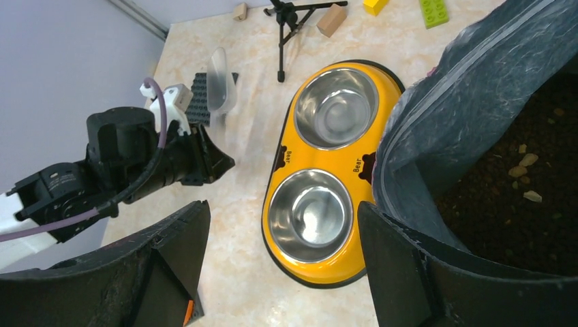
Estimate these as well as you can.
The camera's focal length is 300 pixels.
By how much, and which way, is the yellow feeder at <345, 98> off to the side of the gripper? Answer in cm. Maybe 10 cm right.
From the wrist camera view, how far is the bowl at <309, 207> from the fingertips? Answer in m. About 0.34 m from the bowl at <309, 207>.
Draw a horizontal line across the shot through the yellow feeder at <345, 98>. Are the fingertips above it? No.
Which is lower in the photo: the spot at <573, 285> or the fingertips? In the photo, the spot at <573, 285> appears lower than the fingertips.
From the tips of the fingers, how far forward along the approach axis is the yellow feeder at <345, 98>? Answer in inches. Roughly 13 in.
